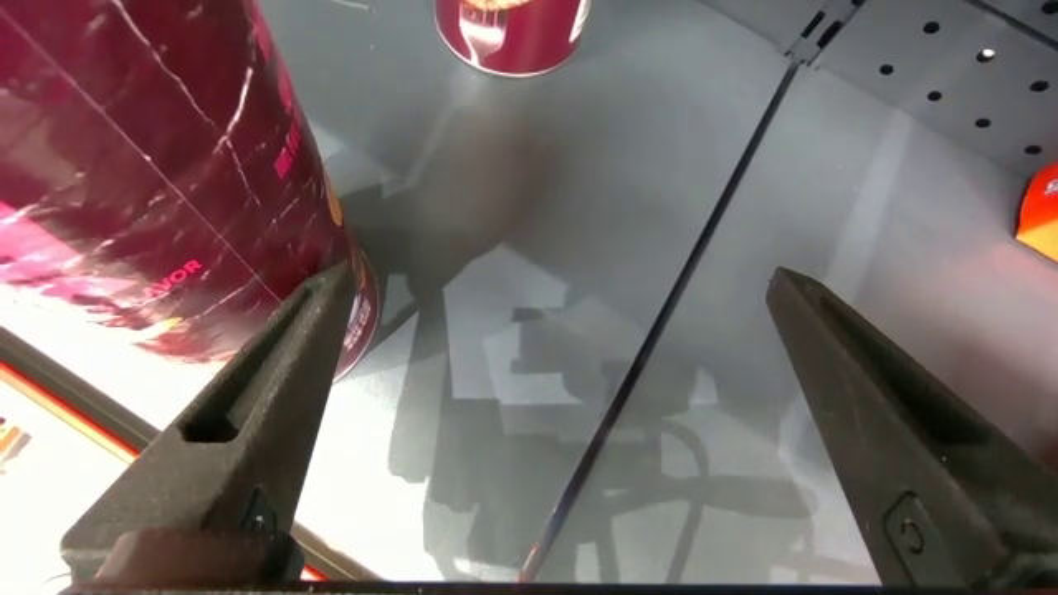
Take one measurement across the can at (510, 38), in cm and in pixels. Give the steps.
True size ≈ 6.3 cm
Edge pixels: (442, 38), (579, 38)
Size in pixels = 579 - 442 = 137 px
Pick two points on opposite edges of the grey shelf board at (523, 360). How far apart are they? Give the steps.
True size ≈ 20.3 cm
Edge pixels: (523, 81), (523, 559)
Size in pixels = 559 - 81 = 478 px
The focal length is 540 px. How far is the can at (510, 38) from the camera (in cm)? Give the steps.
Distance = focal length · true size / size in pixels = 540 · 6.3 / 137 = 24.8 cm
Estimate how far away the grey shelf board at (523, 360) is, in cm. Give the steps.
Distance = focal length · true size / size in pixels = 540 · 20.3 / 478 = 22.9 cm
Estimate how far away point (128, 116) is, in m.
0.072
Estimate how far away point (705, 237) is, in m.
0.242
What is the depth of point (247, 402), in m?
0.084
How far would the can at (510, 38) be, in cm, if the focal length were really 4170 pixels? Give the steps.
Distance = focal length · true size / size in pixels = 4170 · 6.3 / 137 = 191.8 cm
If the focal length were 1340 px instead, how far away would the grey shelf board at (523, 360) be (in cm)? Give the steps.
Distance = focal length · true size / size in pixels = 1340 · 20.3 / 478 = 56.9 cm
